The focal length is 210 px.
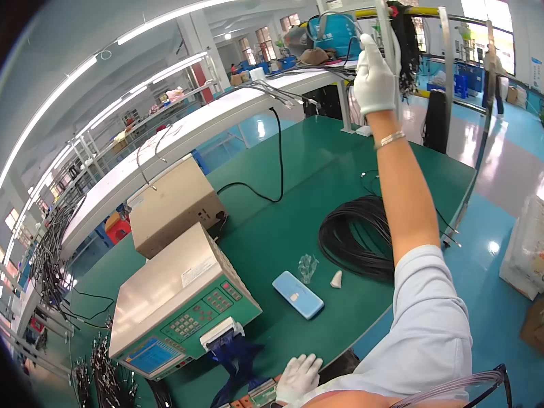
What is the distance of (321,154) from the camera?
40.72 inches

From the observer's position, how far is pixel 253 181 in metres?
1.025

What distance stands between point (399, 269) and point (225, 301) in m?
0.349

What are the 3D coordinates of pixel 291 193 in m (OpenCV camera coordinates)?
(0.083, -0.043, 0.887)

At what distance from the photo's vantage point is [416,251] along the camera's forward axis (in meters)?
0.236

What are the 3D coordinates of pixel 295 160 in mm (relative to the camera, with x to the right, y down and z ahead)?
(116, -217, 1029)

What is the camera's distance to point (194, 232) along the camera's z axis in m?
0.610

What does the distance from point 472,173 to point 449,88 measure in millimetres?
462

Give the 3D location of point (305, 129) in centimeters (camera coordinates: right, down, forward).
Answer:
(22.2, -51.6, 136.6)

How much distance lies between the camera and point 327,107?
167.0 centimetres

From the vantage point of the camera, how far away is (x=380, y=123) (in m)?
0.287

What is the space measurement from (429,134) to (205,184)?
116.9cm

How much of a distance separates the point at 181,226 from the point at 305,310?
1.905 ft

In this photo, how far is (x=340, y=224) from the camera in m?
0.678

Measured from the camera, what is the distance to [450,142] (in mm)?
3333

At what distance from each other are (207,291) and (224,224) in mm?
498

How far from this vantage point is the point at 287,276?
58.4cm
